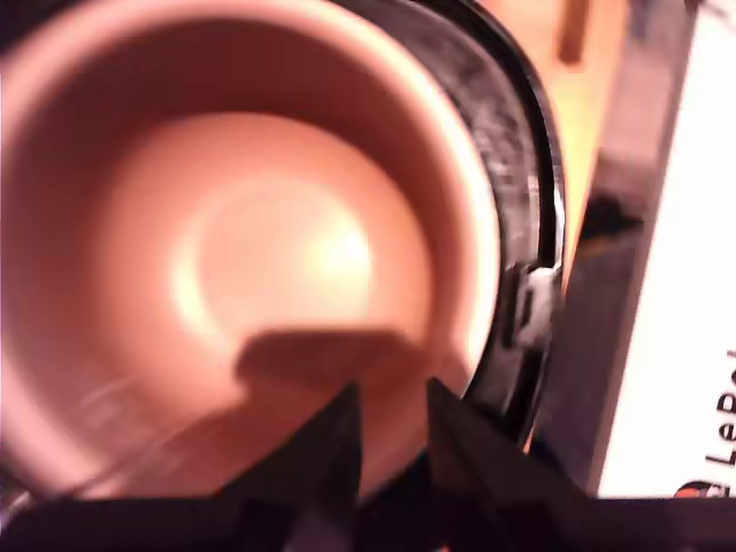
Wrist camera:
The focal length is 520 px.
(1) Need the farther of the white lettered box @ <679, 289> and the pot @ <277, 254> from the camera.
Solution: the white lettered box
(2) Tell me if the point at <450, 523> is farther away than the point at <547, 339>.
Solution: nope
(3) Depth reading at the point at <268, 197>?
Solution: around 0.176 m
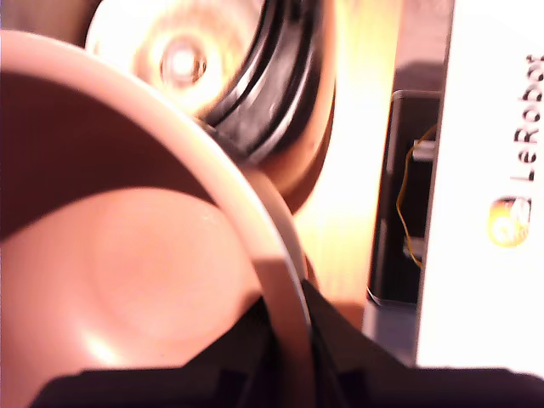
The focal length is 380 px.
(4) Need the farther of the white LeRobot panel @ <484, 186> and the point at <185, 377> from the camera.
Solution: the white LeRobot panel @ <484, 186>
(5) Tell me if the point at <525, 214> is farther away than the point at <324, 394>.
Solution: yep
(6) Depth reading at the point at <516, 206>?
Solution: around 0.326 m
